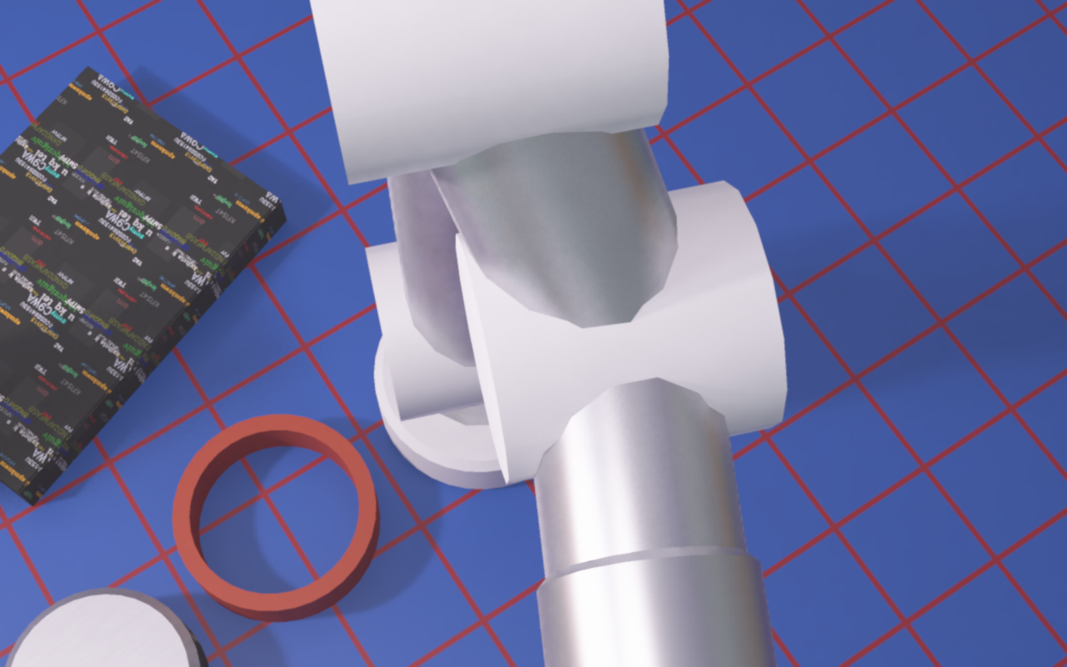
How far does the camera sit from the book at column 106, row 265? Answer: 30.4 inches
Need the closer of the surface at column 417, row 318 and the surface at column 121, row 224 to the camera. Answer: the surface at column 417, row 318
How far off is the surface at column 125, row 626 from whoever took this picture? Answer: 27.3 inches
